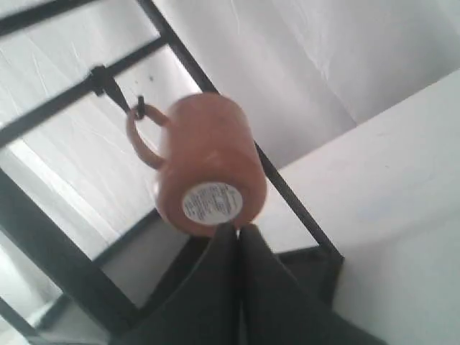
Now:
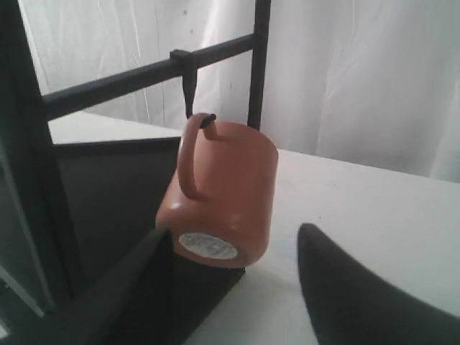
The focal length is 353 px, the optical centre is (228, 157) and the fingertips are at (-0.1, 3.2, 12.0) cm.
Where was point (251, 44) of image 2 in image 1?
[162, 41]
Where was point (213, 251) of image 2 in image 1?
[224, 208]
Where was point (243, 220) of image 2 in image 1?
[221, 154]
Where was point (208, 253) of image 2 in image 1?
[225, 215]
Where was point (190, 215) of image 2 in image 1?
[171, 179]
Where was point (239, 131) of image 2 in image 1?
[182, 103]
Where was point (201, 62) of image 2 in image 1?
[114, 69]
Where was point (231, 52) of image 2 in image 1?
[142, 54]
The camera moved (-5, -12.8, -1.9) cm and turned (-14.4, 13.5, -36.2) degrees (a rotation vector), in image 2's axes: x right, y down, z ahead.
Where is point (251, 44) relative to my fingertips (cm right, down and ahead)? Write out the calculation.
In image 1: (162, 41)
Lens distortion: small
Without the rotation = (162, 41) rotated by (14.4, -13.5, 36.2) degrees = (191, -122)
Parallax in y = -122 - 44 = -166 px
Pixels from centre = -122 - 157 = -279 px
Depth = (focal length * move down - pixels from centre * move ahead) / parallax = (353 * (-12.8) - (-279) * (-1.9)) / (-166) = (-4518.4 - 530.1) / (-166) = -5048.5 / (-166) = 30.4 cm
Right of the camera = (x - centre x) * depth / focal length = (251 - 228) * 30.4 / 353 = 2.0 cm
Down from the camera = (y - centre y) * depth / focal length = (44 - 157) * 30.4 / 353 = -9.7 cm
Offset = (right, down, depth) - fingertips = (2.0, -9.7, 30.4) - (-0.1, 3.2, 12.0) = (2.1, -12.9, 18.4) cm
If I closed now, would that point be between the fingertips? no
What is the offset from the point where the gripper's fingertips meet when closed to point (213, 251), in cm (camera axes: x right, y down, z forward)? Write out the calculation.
In image 1: (224, 208)
Lens distortion: small
Without the rotation = (224, 208) rotated by (14.4, -13.5, 36.2) degrees = (141, 85)
Parallax in y = 85 - 251 = -166 px
Pixels from centre = 85 - 157 = -72 px
Depth = (focal length * move down - pixels from centre * move ahead) / parallax = (353 * (-12.8) - (-72) * (-1.9)) / (-166) = (-4518.4 - 136.8) / (-166) = -4655.2 / (-166) = 28.0 cm
Right of the camera = (x - centre x) * depth / focal length = (213 - 228) * 28.0 / 353 = -1.2 cm
Down from the camera = (y - centre y) * depth / focal length = (251 - 157) * 28.0 / 353 = 7.5 cm
Offset = (right, down, depth) - fingertips = (-1.2, 7.5, 28.0) - (-0.1, 3.2, 12.0) = (-1.1, 4.3, 16.0) cm
If I closed now, would that point be between the fingertips? no
